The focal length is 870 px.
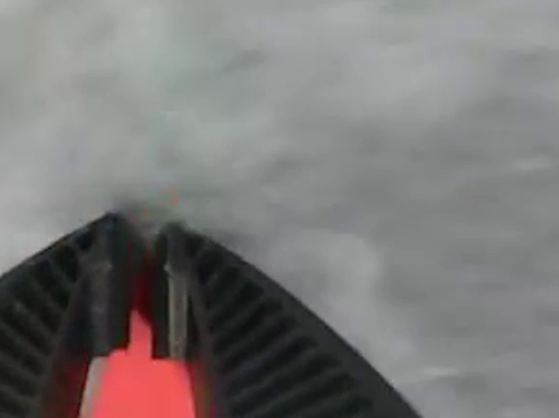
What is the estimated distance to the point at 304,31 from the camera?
113 millimetres

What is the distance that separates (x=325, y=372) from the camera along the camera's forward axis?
4.08 inches

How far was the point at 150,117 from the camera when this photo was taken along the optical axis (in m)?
0.12

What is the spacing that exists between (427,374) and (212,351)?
0.05 m

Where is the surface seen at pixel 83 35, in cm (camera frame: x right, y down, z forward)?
(-2.6, -2.3, 11.3)

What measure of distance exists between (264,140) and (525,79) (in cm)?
3.5

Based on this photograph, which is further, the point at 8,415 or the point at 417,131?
the point at 417,131

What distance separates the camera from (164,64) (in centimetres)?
11.6

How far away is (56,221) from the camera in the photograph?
0.13 meters

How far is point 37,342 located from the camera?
4.12 inches

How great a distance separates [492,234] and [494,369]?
24mm

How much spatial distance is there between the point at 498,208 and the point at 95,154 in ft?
0.18

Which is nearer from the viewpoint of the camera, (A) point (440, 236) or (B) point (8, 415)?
(B) point (8, 415)

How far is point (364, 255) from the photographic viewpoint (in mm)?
131

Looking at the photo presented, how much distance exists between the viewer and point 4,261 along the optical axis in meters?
0.13

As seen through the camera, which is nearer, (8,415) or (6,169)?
(8,415)

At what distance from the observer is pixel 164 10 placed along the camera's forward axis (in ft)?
0.37

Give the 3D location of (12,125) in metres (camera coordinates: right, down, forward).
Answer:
(-0.038, -0.012, 0.121)

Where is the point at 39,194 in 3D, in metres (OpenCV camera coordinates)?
(-0.036, -0.002, 0.128)

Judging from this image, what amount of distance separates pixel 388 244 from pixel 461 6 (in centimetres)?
3.7

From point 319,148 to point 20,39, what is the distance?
4.4cm
